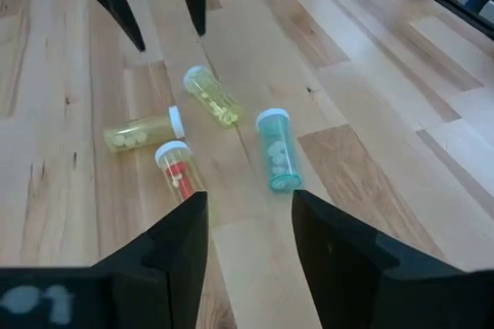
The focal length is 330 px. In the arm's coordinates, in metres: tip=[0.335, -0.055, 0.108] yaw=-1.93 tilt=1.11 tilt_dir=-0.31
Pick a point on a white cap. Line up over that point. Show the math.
White cap: pixel (174, 113)
Going straight down, the gripper lands at: (259, 314)
Error right in the picture ≈ -0.058 m
Error up in the picture ≈ 0.140 m
Picture right, in the arm's axes = (cos(yaw), sin(yaw)) = (cos(-1.93), sin(-1.93)) = (-0.352, -0.936)
Picture up, in the arm's axes = (-sin(yaw), cos(yaw)) = (0.936, -0.352)
Move = error right × picture right + error up × picture up = -0.058 × (-0.352, -0.936) + 0.140 × (0.936, -0.352) = (0.151, 0.005) m
Goal = tip + move = (0.335, -0.055) + (0.151, 0.005) = (0.486, -0.050) m
Length of the move = √(0.151² + 0.005²) = 0.151 m
Lined up to begin with (within 0.02 m)? 0.151 ≥ 0.02, so no
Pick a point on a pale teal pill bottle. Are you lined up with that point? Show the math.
Pale teal pill bottle: pixel (272, 123)
Going straight down, the gripper lands at: (259, 314)
Error right in the picture ≈ 0.019 m
Error up in the picture ≈ 0.128 m
Picture right, in the arm's axes = (cos(yaw), sin(yaw)) = (cos(-1.93), sin(-1.93)) = (-0.352, -0.936)
Picture up, in the arm's axes = (-sin(yaw), cos(yaw)) = (0.936, -0.352)
Move = error right × picture right + error up × picture up = 0.019 × (-0.352, -0.936) + 0.128 × (0.936, -0.352) = (0.113, -0.063) m
Goal = tip + move = (0.335, -0.055) + (0.113, -0.063) = (0.448, -0.118) m
Length of the move = √(0.113² + (-0.063)²) = 0.129 m
Lined up (within 0.02 m)? 0.129 ≥ 0.02, so no
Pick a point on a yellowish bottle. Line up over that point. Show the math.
Yellowish bottle: pixel (201, 84)
Going straight down, the gripper lands at: (259, 314)
Error right in the picture ≈ -0.039 m
Error up in the picture ≈ 0.187 m
Picture right, in the arm's axes = (cos(yaw), sin(yaw)) = (cos(-1.93), sin(-1.93)) = (-0.352, -0.936)
Picture up, in the arm's axes = (-sin(yaw), cos(yaw)) = (0.936, -0.352)
Move = error right × picture right + error up × picture up = -0.039 × (-0.352, -0.936) + 0.187 × (0.936, -0.352) = (0.189, -0.029) m
Goal = tip + move = (0.335, -0.055) + (0.189, -0.029) = (0.524, -0.084) m
Length of the move = √(0.189² + (-0.029)²) = 0.191 m
Lined up to begin with (within 0.02 m)? 0.191 ≥ 0.02, so no
